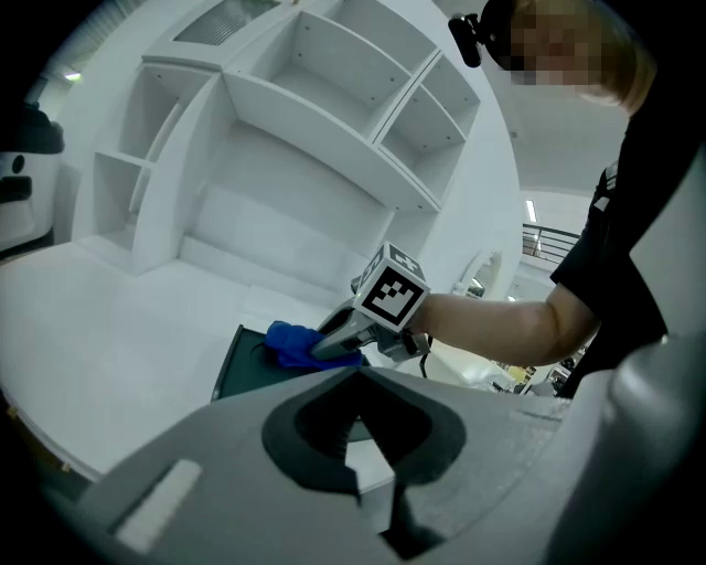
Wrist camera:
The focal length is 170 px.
The offset in depth of the surface at 500,285 relative to the surface at 286,223 is 76.8 centimeters.
The surface at 364,361 lies at roughly 31.9 centimeters from the camera.
The surface at 482,163 is at a depth of 79.0 centimeters.
Of the surface at 243,231 and the surface at 363,260, the one nearer the lens is the surface at 243,231.
The surface at 276,300 is at a depth of 52.6 centimeters.
The surface at 243,231 and the surface at 364,361 sit about 56.0 centimeters from each other.
The segment joining the surface at 482,163 and the surface at 286,223 has a length of 124.7 centimeters.
